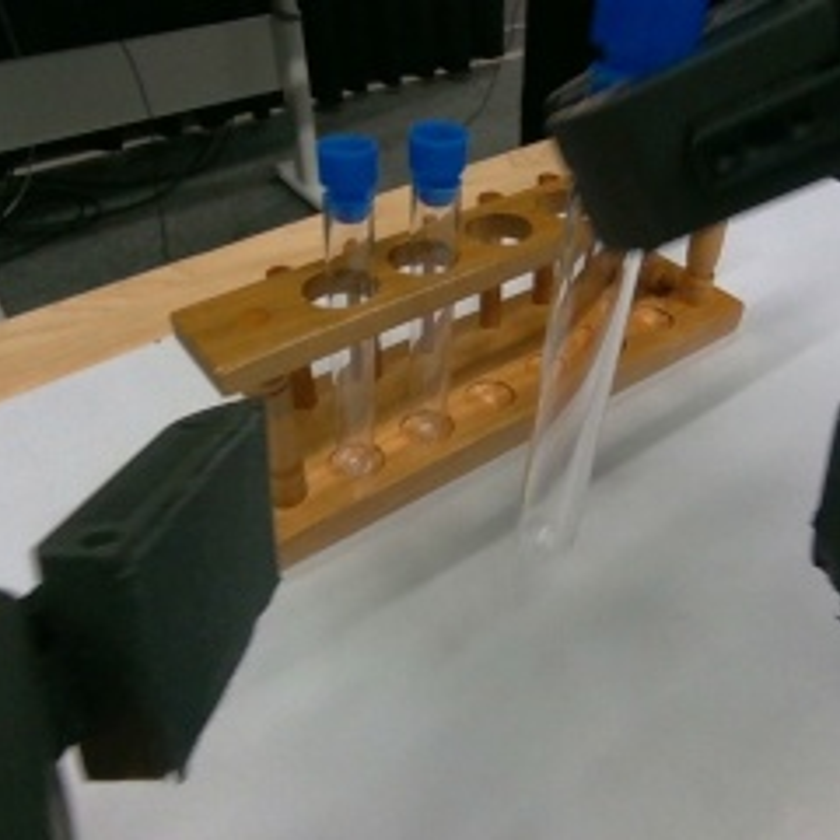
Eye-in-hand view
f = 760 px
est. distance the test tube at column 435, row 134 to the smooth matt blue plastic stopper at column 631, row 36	10.6 cm
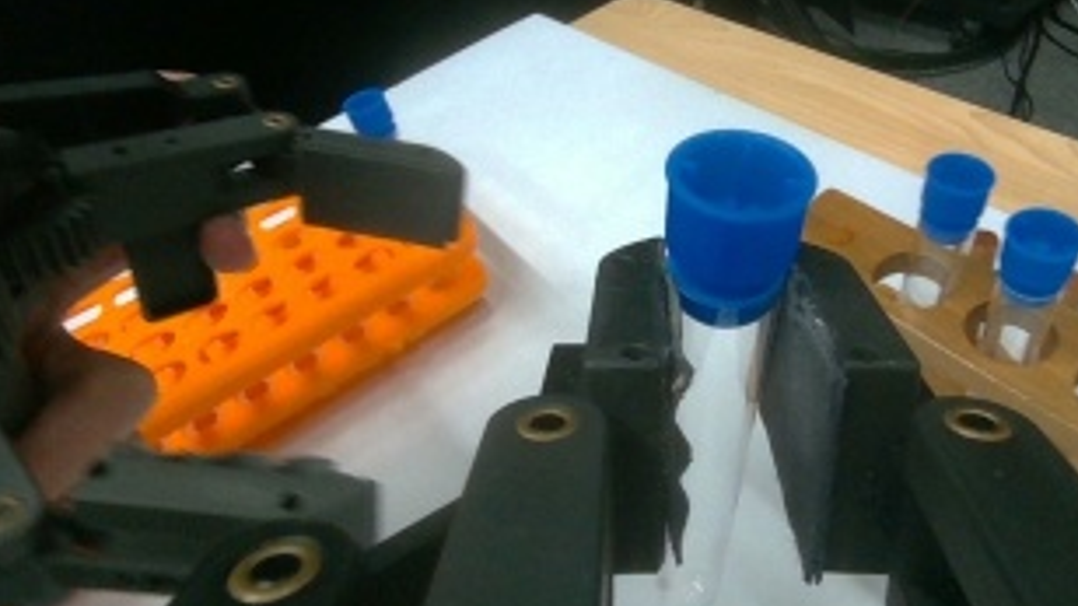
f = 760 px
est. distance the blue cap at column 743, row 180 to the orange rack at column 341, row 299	27.1 cm
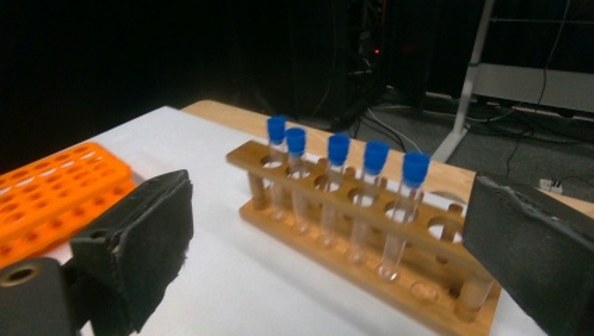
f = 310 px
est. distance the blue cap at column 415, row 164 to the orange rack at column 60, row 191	35.6 cm
